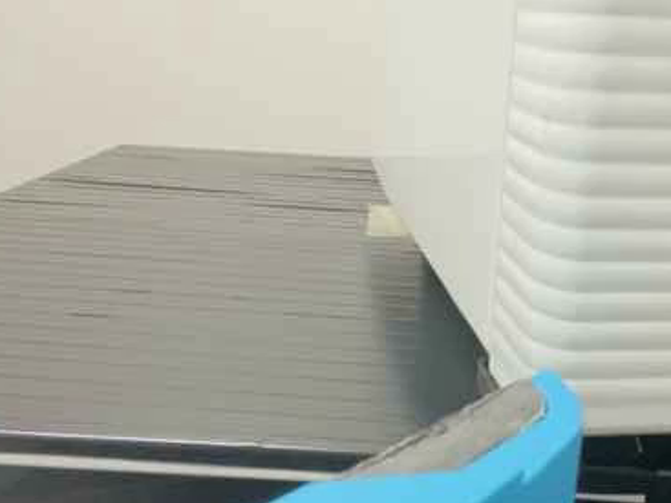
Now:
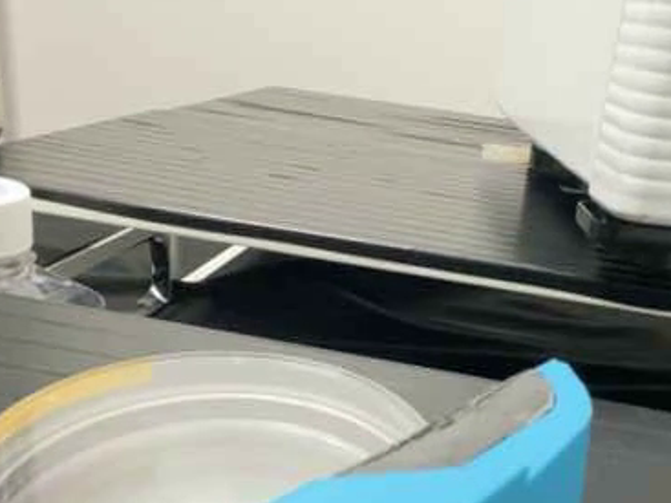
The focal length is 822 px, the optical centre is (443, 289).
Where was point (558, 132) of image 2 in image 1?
[447, 250]
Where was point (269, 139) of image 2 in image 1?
[97, 243]
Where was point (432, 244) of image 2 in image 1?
[292, 428]
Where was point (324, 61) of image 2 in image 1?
[184, 106]
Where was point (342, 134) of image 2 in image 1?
[196, 216]
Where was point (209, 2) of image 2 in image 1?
[42, 51]
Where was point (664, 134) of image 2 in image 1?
[599, 317]
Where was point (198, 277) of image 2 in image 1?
hidden
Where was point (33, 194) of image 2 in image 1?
out of view
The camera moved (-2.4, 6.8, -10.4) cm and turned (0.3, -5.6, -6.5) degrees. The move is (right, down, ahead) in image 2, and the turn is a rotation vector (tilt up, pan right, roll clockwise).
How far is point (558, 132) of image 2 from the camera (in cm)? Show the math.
In image 1: (447, 250)
Lens distortion: small
Corrected for the turn = (447, 250) rotated by (-0.3, 5.6, 6.5) degrees = (532, 259)
Shift in y = 259 - 132 = 127 px
Pixels from centre = 259 - 289 = -30 px
Depth = (focal length × move down - pixels from centre × move ahead) / shift = (822 × 6.8 - (-30) × (-10.4)) / 127 = (5589.6 - 312) / 127 = 5277.6 / 127 = 41.6 cm
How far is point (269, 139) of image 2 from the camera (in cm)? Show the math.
In image 1: (97, 243)
Lens distortion: small
Corrected for the turn = (97, 243) rotated by (-0.3, 5.6, 6.5) degrees = (195, 216)
Shift in y = 216 - 139 = 77 px
Pixels from centre = 216 - 289 = -73 px
Depth = (focal length × move down - pixels from centre × move ahead) / shift = (822 × 6.8 - (-73) × (-10.4)) / 77 = (5589.6 - 759.2) / 77 = 4830.4 / 77 = 62.7 cm
